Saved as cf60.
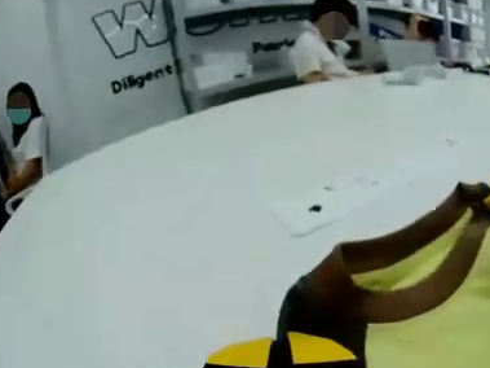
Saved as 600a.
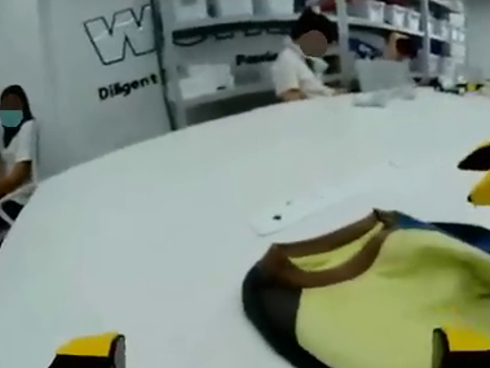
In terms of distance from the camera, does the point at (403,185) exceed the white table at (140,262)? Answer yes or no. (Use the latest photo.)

Yes

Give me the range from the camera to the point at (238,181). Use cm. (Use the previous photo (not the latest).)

30.1

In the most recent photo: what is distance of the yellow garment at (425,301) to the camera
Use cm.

16.9

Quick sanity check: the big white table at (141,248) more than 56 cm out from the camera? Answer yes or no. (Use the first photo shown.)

No

